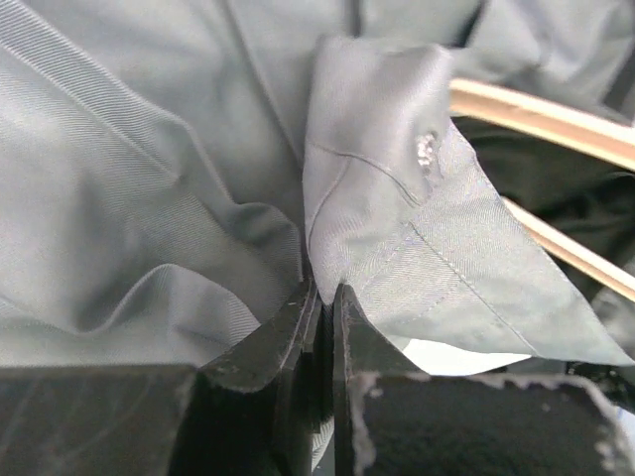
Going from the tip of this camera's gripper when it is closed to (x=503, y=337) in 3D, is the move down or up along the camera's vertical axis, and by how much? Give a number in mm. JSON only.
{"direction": "down", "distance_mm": 35}

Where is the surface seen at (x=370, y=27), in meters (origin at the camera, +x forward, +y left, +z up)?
(0.193, -0.024, 0.095)

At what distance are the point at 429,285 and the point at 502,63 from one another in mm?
121

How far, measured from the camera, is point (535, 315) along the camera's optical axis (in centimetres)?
21.1

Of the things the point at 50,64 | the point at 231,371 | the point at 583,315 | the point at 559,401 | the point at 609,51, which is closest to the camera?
the point at 559,401

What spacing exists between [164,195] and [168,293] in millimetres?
39

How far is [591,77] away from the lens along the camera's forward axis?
24.8 centimetres

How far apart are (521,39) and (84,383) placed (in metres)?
0.244

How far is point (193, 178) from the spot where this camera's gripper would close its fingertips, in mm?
74

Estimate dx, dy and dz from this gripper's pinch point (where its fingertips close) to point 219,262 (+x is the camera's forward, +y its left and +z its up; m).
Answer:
(0.036, 0.046, 0.008)

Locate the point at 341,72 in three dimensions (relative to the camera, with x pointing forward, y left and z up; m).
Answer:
(0.144, -0.008, 0.055)

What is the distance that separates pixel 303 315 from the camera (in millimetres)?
108

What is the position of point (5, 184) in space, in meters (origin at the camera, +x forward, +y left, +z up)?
(0.151, 0.105, 0.018)

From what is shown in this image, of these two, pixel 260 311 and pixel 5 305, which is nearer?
pixel 5 305

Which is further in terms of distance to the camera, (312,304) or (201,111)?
(201,111)

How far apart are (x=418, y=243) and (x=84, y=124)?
5.25 inches

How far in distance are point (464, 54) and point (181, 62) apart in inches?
5.13

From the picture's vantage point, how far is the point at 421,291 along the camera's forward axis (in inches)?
7.49

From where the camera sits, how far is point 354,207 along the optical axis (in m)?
0.130

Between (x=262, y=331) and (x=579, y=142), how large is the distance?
16.0 cm

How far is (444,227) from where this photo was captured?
177 millimetres

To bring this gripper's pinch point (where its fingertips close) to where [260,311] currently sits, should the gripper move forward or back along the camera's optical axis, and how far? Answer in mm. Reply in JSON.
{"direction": "forward", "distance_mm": 36}

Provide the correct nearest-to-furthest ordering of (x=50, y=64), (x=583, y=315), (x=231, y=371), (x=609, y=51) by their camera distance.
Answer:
(x=231, y=371), (x=50, y=64), (x=583, y=315), (x=609, y=51)

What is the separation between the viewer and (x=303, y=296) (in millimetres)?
125

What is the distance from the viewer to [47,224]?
157 mm

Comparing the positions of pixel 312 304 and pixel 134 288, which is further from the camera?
pixel 134 288

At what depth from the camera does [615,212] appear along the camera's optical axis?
226mm
